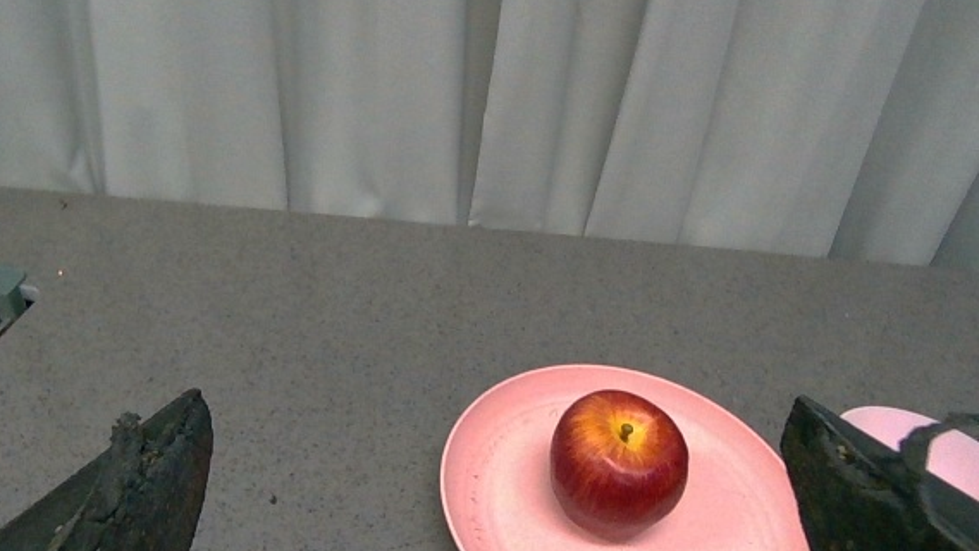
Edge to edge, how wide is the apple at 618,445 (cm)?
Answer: 7.9 centimetres
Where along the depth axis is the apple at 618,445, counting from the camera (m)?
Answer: 0.385 metres
